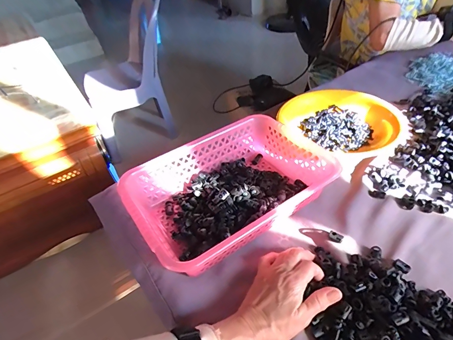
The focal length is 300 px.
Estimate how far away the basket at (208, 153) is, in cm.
49.4
